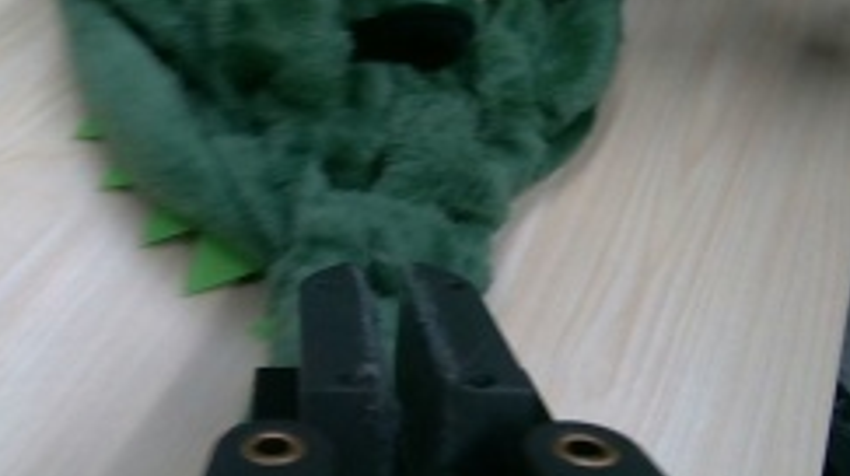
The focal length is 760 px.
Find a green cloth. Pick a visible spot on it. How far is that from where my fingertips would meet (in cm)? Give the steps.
Where the fingertips would meet: at (379, 330), depth ≈ 11.4 cm
Green cloth: at (334, 103), depth ≈ 20.5 cm
Forward = object depth − fingertip depth = 20.5 − 11.4 = 9.1 cm
Right of the fingertips ≈ -0.5 cm
Down from the fingertips ≈ -5.5 cm
Straight-line distance = √(forward² + right² + down²) = √(9.1² + (-0.5)² + (-5.5)²) = 10.6 cm
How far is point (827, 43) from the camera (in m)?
0.33
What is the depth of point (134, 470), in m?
0.19
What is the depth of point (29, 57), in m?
0.24
